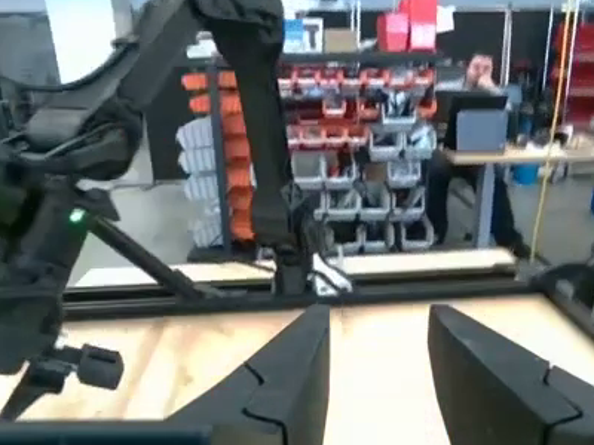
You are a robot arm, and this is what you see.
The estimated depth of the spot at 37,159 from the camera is 0.35 m.
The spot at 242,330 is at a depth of 0.64 m.
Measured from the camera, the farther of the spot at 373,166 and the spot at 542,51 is the spot at 542,51.
